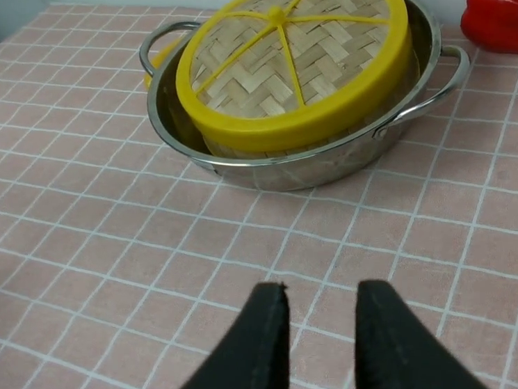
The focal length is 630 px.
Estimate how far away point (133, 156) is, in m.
0.664
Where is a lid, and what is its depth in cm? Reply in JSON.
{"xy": [295, 58], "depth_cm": 53.9}
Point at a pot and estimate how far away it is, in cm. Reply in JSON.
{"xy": [299, 171], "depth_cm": 51.8}
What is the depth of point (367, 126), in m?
0.497
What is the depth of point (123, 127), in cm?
70.7
